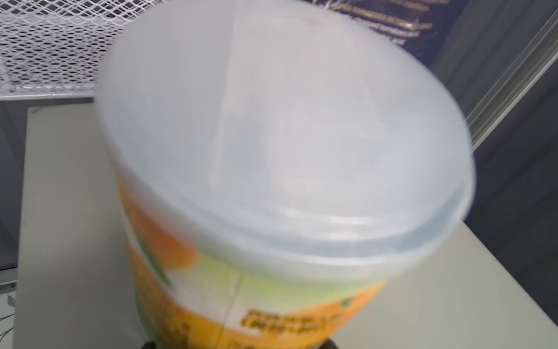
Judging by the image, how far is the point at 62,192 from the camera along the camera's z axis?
12.7cm

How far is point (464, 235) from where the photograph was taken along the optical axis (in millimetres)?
179

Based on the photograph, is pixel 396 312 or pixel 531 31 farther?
pixel 531 31

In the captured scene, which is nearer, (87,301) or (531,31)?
(87,301)

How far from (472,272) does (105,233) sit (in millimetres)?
169

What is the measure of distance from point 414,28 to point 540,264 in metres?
0.687

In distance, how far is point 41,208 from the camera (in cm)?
12.0

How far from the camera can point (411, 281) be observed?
15.0cm

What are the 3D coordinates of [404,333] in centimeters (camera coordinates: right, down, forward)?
(4.9, 5.9, 13.2)

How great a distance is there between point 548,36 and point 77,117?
0.686 m

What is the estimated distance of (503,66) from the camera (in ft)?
1.971

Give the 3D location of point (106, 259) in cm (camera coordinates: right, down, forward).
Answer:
(-6.8, 3.1, 11.5)

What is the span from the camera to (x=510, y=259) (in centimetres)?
67.5

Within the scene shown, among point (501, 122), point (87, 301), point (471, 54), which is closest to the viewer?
point (87, 301)

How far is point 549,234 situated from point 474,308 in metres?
0.602

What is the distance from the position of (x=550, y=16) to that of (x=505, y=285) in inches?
22.23

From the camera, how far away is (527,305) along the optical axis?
15.9 cm

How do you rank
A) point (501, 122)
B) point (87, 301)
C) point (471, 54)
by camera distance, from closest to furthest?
1. point (87, 301)
2. point (471, 54)
3. point (501, 122)

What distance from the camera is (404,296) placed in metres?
0.143

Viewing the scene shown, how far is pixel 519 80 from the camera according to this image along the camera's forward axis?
60.5 cm

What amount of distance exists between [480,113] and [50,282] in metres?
0.745

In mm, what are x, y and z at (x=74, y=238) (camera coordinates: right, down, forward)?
(-83, 24, 116)
